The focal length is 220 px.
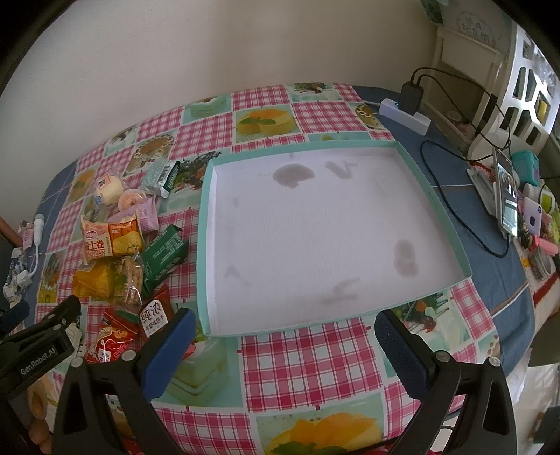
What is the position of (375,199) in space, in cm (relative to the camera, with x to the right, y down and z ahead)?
(12.0, -6.1, 26.0)

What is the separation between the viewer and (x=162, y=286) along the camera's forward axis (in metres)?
0.221

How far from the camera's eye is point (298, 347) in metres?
0.186

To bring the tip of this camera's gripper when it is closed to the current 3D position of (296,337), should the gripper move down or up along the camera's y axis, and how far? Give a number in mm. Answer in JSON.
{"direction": "down", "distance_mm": 50}

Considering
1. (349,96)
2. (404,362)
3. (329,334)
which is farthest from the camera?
(349,96)

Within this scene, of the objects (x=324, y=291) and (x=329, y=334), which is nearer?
(x=329, y=334)

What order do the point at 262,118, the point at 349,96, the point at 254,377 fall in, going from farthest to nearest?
the point at 349,96
the point at 262,118
the point at 254,377

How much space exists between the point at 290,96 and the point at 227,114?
14.4 cm

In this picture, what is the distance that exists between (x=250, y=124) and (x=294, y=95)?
5.46 inches

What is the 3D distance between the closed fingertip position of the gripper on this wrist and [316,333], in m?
0.085

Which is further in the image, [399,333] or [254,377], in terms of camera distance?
[254,377]

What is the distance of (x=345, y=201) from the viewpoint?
26.1cm

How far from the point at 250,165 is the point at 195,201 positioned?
0.308 feet

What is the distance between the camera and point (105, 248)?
0.648 ft

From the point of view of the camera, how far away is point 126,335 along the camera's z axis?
0.576 ft

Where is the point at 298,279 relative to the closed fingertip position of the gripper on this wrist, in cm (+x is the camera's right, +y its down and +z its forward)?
(1.4, -0.3, 9.0)

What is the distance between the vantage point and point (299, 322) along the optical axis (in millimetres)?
199

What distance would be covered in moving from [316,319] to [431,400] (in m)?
0.160

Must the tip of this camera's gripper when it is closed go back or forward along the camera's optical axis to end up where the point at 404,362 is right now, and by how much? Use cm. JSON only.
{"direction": "back", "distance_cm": 6.1}

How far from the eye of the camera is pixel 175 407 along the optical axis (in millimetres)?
149

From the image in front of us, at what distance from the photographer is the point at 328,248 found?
23.3 cm

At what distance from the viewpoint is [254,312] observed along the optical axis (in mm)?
206

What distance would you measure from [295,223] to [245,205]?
6.9 cm

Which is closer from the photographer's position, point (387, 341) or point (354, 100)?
point (387, 341)

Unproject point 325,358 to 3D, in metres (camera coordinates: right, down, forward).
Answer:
(0.038, 0.102, 0.176)

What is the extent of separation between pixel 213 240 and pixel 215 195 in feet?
0.233

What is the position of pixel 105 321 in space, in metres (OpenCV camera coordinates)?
(-0.224, 0.095, 0.189)
